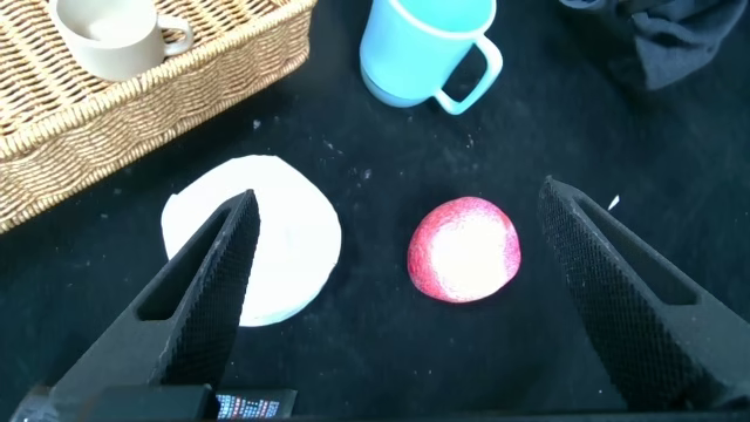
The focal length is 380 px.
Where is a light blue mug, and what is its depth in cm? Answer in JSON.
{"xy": [423, 47], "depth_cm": 24.0}
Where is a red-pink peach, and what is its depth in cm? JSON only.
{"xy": [465, 249], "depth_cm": 22.5}
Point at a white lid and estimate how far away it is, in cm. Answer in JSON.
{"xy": [293, 244], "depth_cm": 23.1}
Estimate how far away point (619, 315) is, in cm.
8.4
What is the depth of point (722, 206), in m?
0.373
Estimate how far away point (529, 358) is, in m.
0.273
